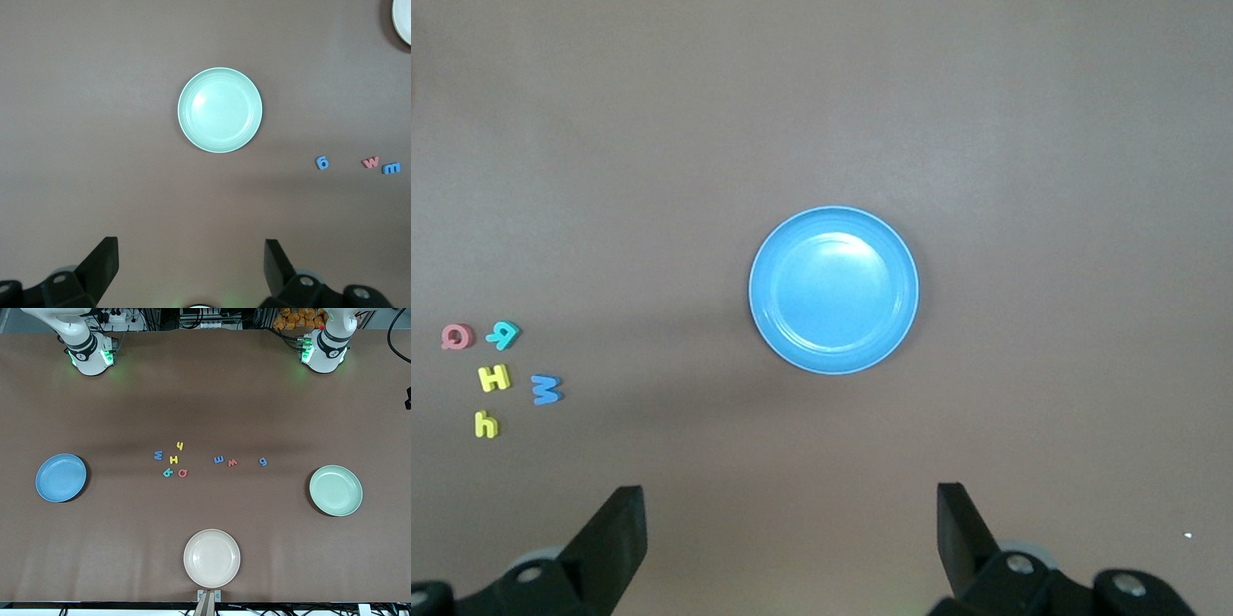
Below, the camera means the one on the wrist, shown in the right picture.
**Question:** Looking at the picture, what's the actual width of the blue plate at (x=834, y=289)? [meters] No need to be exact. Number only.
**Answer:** 0.20

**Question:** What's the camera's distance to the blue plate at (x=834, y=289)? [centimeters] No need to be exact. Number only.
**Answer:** 60

